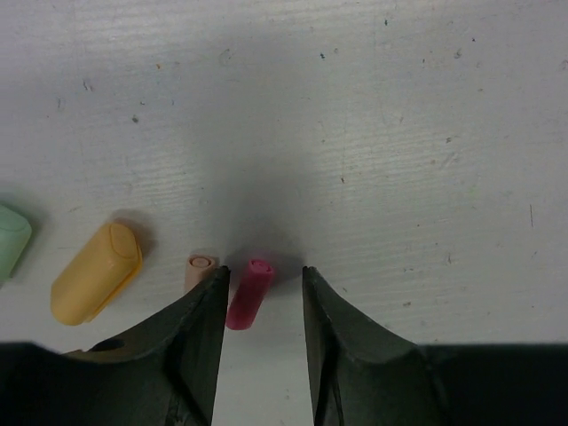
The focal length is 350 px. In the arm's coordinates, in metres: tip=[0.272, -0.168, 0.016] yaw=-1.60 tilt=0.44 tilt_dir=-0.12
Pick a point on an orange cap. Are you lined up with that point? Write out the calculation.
Orange cap: pixel (107, 264)
Going straight down, the gripper lands at: (270, 272)
Gap right in the image ≈ -0.061 m
Gap up in the image ≈ 0.012 m
Image right, in the arm's axes = (cos(yaw), sin(yaw)) = (cos(-1.60), sin(-1.60)) = (-0.029, -1.000)
Image up, in the arm's axes = (-sin(yaw), cos(yaw)) = (1.000, -0.029)
Move = gap right × image right + gap up × image up = -0.061 × (-0.029, -1.000) + 0.012 × (1.000, -0.029) = (0.014, 0.061) m
New position = tip + move = (0.272, -0.168) + (0.014, 0.061) = (0.286, -0.107) m
Distance to move = √(0.014² + 0.061²) = 0.063 m
Lined up (within 0.02 m)? 0.063 ≥ 0.02, so no
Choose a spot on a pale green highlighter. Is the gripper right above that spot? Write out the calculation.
Pale green highlighter: pixel (14, 225)
Going straight down, the gripper lands at: (270, 272)
Gap right in the image ≈ -0.094 m
Gap up in the image ≈ 0.026 m
Image right, in the arm's axes = (cos(yaw), sin(yaw)) = (cos(-1.60), sin(-1.60)) = (-0.029, -1.000)
Image up, in the arm's axes = (-sin(yaw), cos(yaw)) = (1.000, -0.029)
Move = gap right × image right + gap up × image up = -0.094 × (-0.029, -1.000) + 0.026 × (1.000, -0.029) = (0.029, 0.093) m
New position = tip + move = (0.272, -0.168) + (0.029, 0.093) = (0.301, -0.075) m
Distance to move = √(0.029² + 0.093²) = 0.097 m
Lined up (within 0.02 m)? 0.097 ≥ 0.02, so no
